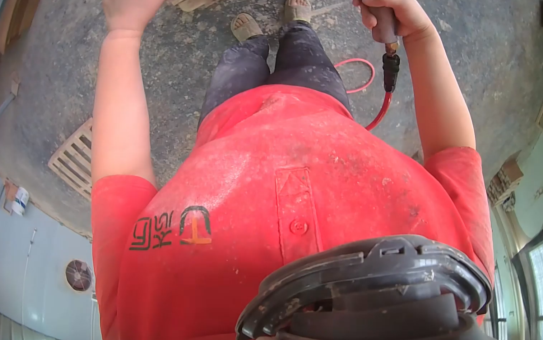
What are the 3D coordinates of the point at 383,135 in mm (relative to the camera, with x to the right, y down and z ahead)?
(837, -269, 1500)

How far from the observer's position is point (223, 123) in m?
0.346

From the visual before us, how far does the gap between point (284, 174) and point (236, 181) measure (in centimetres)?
4.0

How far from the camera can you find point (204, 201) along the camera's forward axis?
0.159 m

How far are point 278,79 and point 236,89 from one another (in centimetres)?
10.0

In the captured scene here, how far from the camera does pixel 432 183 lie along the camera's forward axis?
0.179 meters

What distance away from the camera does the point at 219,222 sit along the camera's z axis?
154 millimetres

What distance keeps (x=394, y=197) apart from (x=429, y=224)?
0.132ft

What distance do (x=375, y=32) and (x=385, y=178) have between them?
0.223 m

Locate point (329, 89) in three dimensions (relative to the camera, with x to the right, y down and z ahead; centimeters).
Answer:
(12.6, -17.8, 45.0)

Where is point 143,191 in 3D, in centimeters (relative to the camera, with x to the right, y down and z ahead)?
(-14.4, 2.3, 21.7)

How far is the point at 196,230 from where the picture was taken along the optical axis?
14.9cm

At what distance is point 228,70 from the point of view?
550mm

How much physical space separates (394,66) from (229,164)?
0.297m

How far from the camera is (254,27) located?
2.779 ft

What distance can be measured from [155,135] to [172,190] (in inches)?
55.39

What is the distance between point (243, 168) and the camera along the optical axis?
17.5 centimetres

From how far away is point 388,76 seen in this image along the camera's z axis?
11.88 inches
